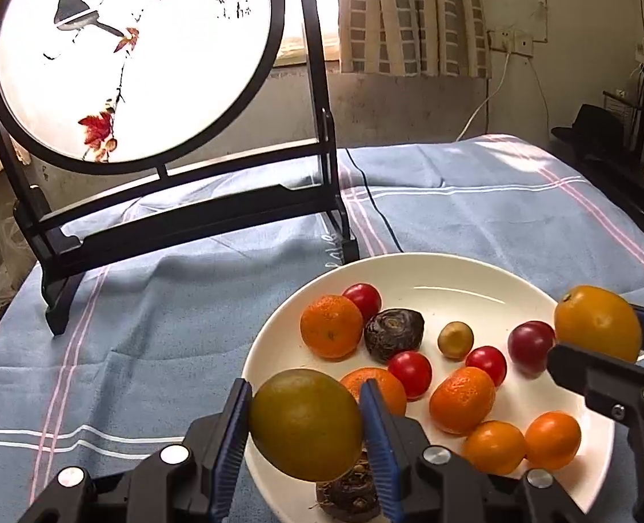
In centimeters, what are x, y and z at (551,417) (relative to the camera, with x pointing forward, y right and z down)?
(16.0, 13.8, 8.7)

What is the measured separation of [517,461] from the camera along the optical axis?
0.154 meters

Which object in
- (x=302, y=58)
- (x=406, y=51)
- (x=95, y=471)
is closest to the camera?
(x=95, y=471)

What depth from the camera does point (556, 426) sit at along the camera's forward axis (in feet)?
0.505

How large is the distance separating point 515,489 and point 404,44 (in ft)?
2.953

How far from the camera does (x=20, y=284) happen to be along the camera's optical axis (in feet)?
2.677

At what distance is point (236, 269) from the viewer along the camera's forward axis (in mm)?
364

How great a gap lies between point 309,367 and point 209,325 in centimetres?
11.0

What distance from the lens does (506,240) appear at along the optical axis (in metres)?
0.365

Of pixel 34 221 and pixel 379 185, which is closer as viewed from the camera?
pixel 34 221

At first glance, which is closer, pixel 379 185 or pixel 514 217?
pixel 514 217

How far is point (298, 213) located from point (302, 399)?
299 mm

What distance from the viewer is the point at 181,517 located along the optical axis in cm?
5.6

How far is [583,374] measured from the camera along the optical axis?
0.092 metres

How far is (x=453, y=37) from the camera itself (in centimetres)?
74.5

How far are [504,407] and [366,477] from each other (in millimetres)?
114

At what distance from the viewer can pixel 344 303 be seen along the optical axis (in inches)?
9.46

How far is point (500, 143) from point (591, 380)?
25.06 inches

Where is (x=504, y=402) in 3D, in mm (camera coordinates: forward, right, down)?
(207, 129, 94)

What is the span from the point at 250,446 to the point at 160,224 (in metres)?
0.271

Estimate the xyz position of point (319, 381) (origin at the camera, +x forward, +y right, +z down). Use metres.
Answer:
(0.107, -0.001, 0.038)

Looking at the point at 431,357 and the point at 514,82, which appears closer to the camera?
the point at 431,357

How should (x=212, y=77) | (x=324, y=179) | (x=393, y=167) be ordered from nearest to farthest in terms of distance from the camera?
1. (x=212, y=77)
2. (x=324, y=179)
3. (x=393, y=167)
